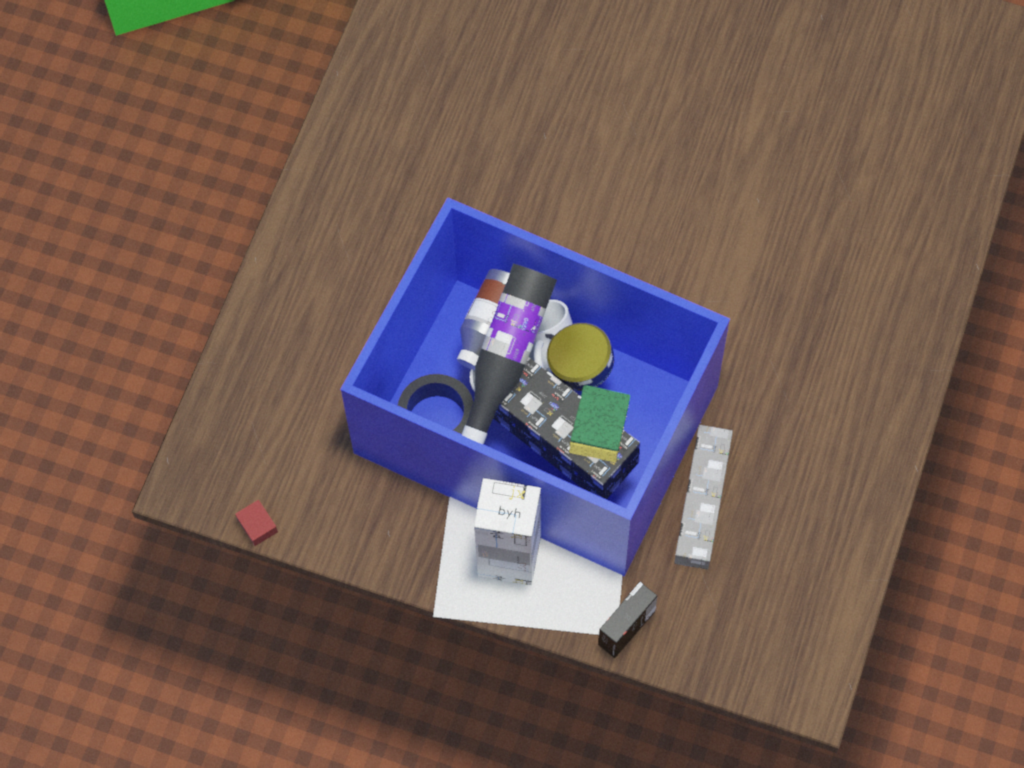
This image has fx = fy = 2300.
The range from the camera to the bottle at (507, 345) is 9.5 ft.
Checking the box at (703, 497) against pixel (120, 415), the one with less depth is the box at (703, 497).
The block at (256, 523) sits 9.9 ft from the camera.
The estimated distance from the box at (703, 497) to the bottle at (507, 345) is 1.1 ft.
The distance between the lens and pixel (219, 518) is 10.0 ft.
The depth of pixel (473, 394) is 10.2 ft.
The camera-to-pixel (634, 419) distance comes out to 10.1 ft.
